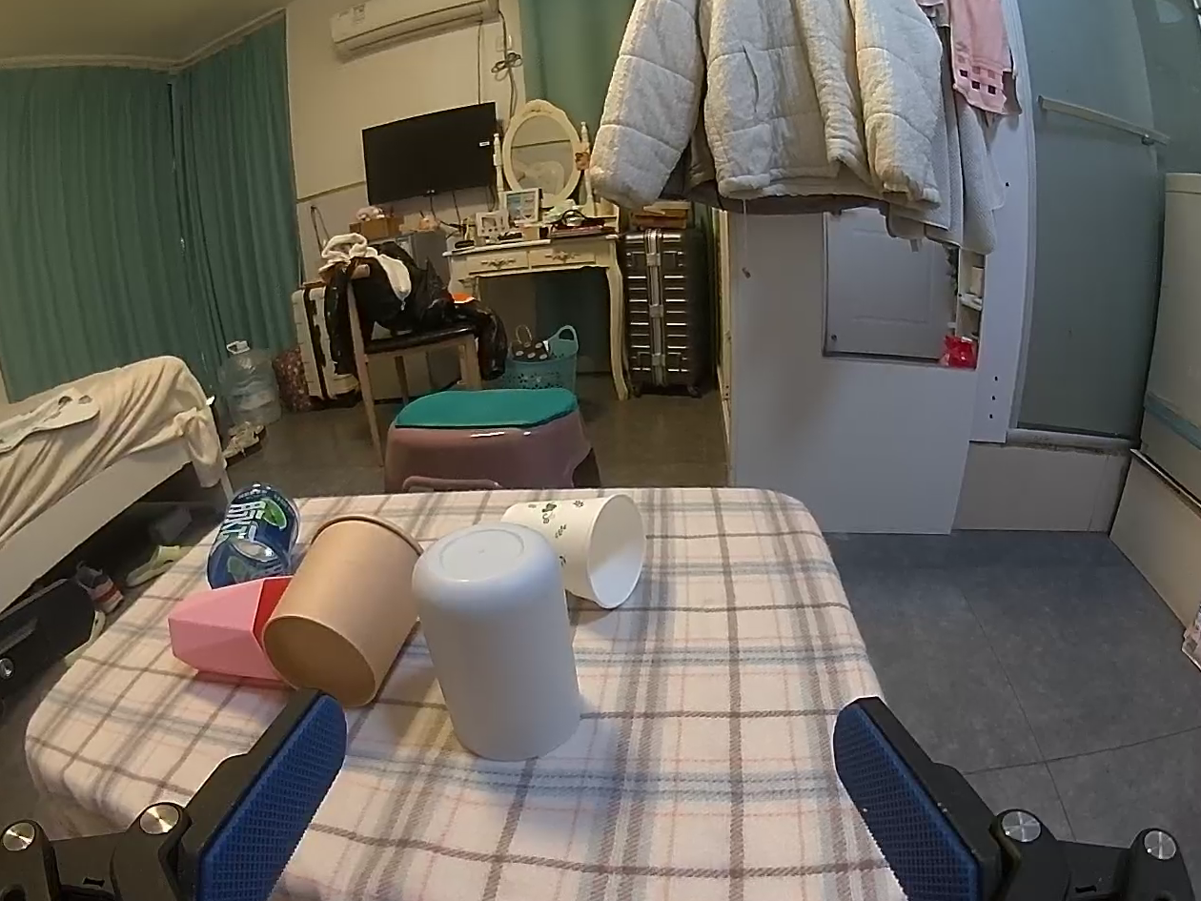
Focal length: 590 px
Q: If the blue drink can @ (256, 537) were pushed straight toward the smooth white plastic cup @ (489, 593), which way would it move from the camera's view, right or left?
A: Right
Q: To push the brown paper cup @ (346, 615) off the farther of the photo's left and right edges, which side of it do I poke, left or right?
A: Left
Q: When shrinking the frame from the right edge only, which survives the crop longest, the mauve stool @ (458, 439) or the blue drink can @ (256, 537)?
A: The blue drink can
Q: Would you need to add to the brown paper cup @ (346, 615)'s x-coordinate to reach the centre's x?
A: Yes
